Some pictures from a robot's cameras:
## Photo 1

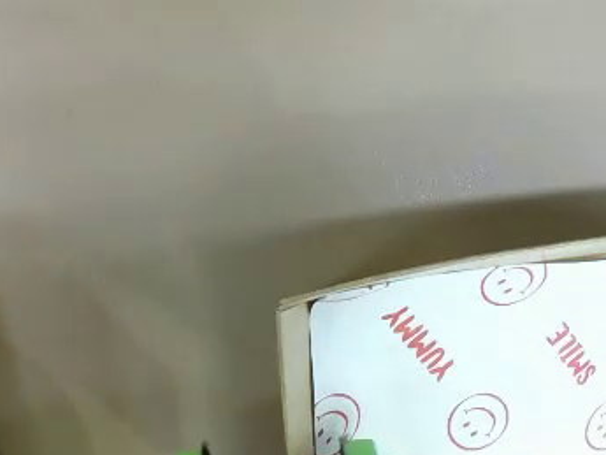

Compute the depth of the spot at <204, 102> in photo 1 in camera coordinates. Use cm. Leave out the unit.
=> 14.3
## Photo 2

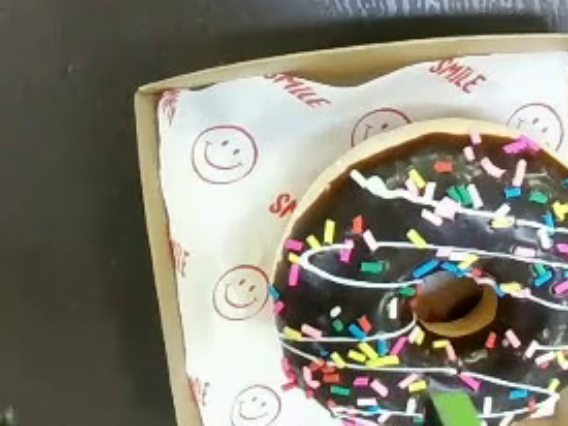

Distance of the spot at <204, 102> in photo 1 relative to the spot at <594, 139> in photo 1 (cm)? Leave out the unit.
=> 9.9
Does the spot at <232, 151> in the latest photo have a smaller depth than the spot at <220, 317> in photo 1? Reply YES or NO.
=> NO.
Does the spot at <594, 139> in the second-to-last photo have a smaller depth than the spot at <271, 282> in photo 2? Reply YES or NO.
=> YES.
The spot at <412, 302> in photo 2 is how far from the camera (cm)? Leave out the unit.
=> 19.2
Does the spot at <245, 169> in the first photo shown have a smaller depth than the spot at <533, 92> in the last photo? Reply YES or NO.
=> YES.
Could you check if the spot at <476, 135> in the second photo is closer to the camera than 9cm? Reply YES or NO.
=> NO.
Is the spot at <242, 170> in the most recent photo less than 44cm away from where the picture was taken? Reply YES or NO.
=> YES.
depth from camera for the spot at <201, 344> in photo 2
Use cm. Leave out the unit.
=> 21.2
